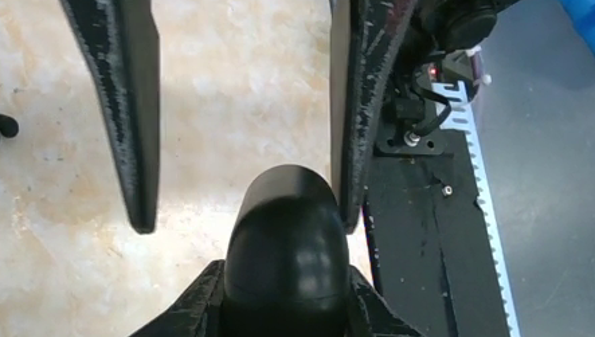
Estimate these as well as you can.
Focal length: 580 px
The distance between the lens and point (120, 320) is 35 centimetres.
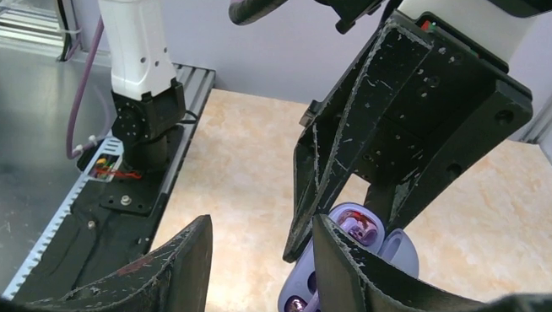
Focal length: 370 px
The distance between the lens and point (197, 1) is 70 centimetres.
